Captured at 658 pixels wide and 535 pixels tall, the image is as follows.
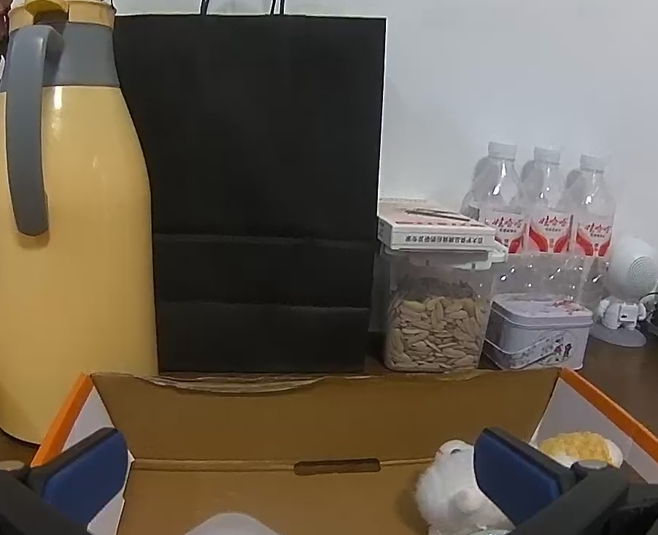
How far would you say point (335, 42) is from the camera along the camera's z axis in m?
0.436

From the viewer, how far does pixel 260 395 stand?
1.066ft

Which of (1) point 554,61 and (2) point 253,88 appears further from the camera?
(1) point 554,61

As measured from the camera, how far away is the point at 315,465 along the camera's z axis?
343 millimetres

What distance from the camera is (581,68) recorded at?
1.928ft

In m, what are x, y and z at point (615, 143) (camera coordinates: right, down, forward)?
(0.367, -0.162, 0.617)

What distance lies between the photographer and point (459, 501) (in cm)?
26.0

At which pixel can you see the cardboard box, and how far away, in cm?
(326, 402), 33.3 cm

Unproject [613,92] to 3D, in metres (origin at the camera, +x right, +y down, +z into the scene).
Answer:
(0.362, -0.226, 0.601)

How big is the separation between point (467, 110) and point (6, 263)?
19.22 inches

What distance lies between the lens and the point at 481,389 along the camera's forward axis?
34.9 cm

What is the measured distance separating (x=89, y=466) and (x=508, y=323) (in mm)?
468

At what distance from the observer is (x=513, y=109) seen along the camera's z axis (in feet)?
1.935

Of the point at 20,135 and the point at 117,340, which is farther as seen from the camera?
the point at 117,340

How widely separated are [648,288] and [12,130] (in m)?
0.678

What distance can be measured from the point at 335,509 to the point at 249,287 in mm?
228

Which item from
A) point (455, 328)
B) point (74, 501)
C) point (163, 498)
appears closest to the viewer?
point (74, 501)

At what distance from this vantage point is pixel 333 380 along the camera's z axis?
0.331 metres
